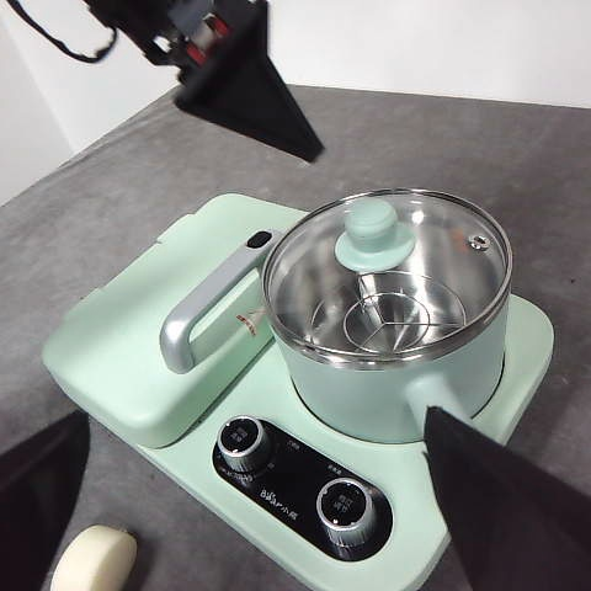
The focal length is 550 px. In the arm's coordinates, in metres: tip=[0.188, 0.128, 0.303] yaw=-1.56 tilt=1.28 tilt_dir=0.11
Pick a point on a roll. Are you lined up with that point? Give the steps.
Roll: pixel (95, 559)
Going straight down, the gripper lands: below the image
Offset right in the image ≈ -0.183 m
Offset up in the image ≈ 0.103 m
Image right, in the arm's axes = (cos(yaw), sin(yaw)) = (cos(-1.56), sin(-1.56)) = (0.011, -1.000)
Image up, in the arm's axes = (-sin(yaw), cos(yaw)) = (1.000, 0.011)
Move = offset right × image right + offset up × image up = -0.183 × (0.011, -1.000) + 0.103 × (1.000, 0.011) = (0.101, 0.184) m
Target = tip + move = (0.188, 0.128) + (0.101, 0.184) = (0.289, 0.312) m
Length of the move = √(0.101² + 0.184²) = 0.210 m
Lined up (within 0.02 m)? 0.210 ≥ 0.02, so no
